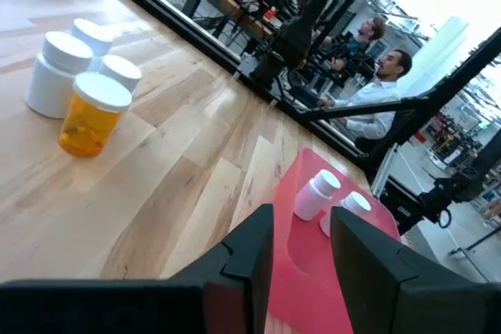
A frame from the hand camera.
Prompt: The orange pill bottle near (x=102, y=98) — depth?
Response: 251 millimetres

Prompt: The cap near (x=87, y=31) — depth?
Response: 302 millimetres

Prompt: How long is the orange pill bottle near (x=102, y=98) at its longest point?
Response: 76 millimetres

